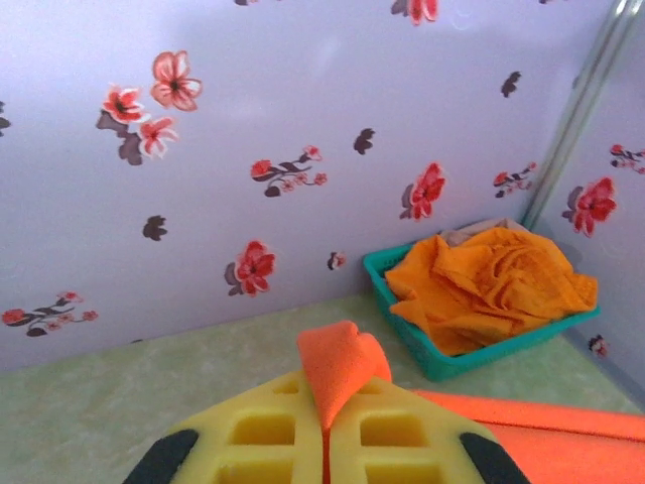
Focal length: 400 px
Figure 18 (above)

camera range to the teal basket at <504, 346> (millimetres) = 595
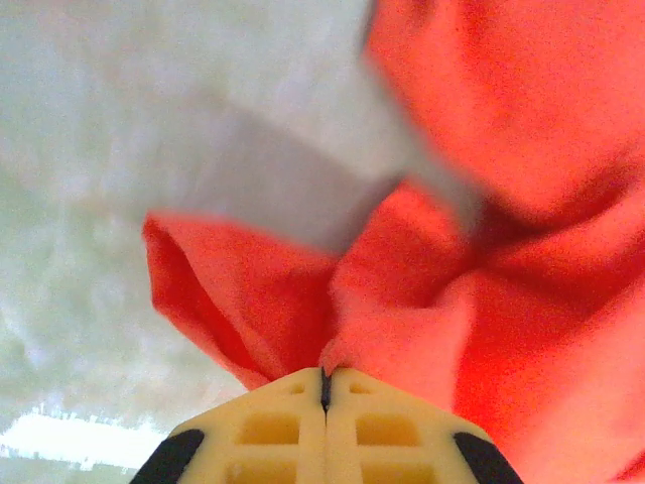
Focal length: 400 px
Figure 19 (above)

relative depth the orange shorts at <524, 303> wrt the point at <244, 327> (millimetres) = 25
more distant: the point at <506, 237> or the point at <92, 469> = point at <506, 237>
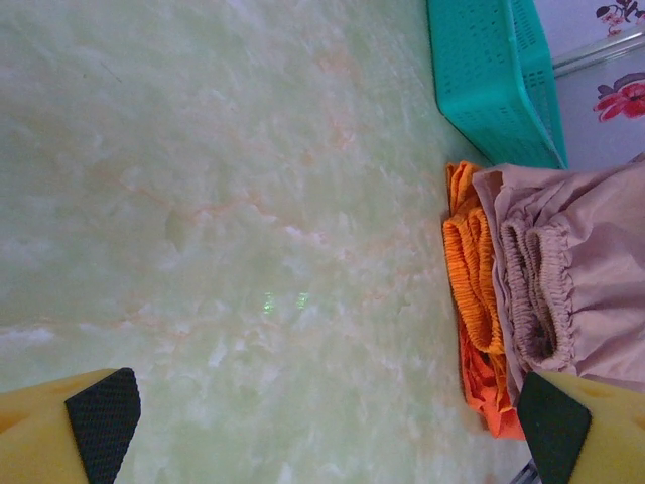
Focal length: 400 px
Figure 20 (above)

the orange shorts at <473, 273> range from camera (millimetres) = 445
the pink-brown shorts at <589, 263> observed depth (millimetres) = 385
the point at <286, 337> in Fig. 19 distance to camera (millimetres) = 166
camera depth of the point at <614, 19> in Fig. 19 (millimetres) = 166
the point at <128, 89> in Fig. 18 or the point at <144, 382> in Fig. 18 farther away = point at <144, 382> in Fig. 18
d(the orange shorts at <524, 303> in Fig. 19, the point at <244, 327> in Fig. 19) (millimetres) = 130
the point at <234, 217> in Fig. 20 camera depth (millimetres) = 220
